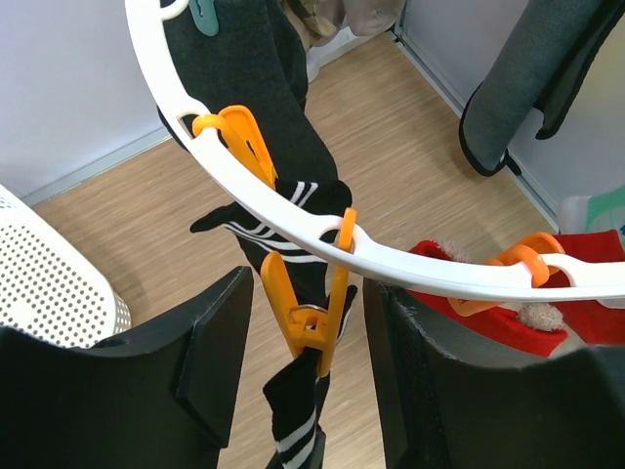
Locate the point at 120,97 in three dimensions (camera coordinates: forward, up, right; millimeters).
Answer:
(537, 194, -274)

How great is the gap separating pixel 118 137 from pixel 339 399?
0.501 metres

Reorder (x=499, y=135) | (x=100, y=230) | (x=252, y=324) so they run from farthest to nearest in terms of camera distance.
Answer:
(x=100, y=230) → (x=252, y=324) → (x=499, y=135)

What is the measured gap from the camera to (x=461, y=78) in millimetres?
580

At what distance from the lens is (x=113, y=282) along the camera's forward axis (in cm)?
52.0

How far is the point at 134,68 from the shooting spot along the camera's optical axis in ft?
1.674

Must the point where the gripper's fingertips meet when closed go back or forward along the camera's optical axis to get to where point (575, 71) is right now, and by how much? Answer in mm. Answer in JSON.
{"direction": "forward", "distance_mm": 198}

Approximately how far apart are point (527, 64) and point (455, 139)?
202mm

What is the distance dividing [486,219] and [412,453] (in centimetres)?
47.9

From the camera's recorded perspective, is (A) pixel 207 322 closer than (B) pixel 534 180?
Yes

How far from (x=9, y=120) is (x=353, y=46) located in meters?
0.502

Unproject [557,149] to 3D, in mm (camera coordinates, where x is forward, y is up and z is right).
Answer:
(499, 111, 320)

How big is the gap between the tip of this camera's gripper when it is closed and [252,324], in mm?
359

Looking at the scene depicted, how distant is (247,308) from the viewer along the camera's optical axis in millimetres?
141

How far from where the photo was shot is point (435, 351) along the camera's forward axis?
2.89 inches

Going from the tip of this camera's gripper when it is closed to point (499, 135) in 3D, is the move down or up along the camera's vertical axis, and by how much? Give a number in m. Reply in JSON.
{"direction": "up", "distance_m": 0.131}

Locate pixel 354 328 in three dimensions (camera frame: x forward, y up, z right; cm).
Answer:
(47.5, -11.8, 5.0)

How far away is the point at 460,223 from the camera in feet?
1.676

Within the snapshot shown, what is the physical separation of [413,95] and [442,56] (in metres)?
0.084

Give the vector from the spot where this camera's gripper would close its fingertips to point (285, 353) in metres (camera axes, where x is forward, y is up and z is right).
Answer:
(0.322, -0.129, -0.032)

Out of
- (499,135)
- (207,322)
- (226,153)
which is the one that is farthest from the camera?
(499,135)

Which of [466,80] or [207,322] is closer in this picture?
[207,322]

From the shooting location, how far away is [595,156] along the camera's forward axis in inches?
17.83

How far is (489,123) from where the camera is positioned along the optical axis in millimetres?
425

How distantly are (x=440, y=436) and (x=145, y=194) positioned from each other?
0.574 m

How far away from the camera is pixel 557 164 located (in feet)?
1.673
